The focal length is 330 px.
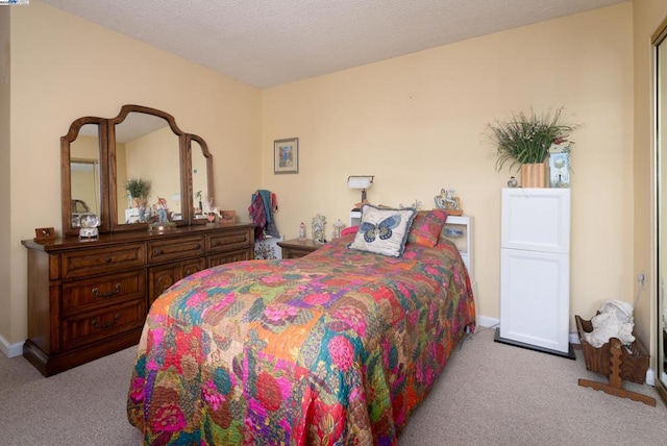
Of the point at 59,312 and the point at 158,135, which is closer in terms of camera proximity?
the point at 59,312

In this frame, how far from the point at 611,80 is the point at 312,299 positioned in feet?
9.25

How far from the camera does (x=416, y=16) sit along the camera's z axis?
264cm

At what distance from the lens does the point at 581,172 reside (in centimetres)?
262

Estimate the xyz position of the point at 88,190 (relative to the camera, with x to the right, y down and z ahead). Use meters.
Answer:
(-2.03, -0.27, 2.74)

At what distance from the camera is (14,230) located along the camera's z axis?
241 cm

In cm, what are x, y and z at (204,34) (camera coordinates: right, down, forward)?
(-115, -167, 294)

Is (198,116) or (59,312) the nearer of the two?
(59,312)

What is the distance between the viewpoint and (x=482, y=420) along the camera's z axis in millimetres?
1738

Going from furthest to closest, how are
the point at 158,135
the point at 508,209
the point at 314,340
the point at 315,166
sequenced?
the point at 315,166, the point at 158,135, the point at 508,209, the point at 314,340

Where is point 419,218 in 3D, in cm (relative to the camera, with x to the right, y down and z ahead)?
(73, -4, 280)

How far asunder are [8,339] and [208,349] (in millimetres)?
2253

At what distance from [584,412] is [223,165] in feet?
12.6

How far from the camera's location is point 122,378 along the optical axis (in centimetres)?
217

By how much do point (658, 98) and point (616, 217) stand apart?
89 centimetres

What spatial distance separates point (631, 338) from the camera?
2.07 meters

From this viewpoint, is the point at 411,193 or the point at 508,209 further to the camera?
the point at 411,193

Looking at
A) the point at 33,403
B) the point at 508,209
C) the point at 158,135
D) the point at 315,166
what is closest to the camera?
the point at 33,403

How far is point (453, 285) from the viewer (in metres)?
2.31

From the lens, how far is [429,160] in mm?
3248

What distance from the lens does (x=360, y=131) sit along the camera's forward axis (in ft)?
12.0

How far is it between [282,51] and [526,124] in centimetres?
233

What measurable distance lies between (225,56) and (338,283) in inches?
115
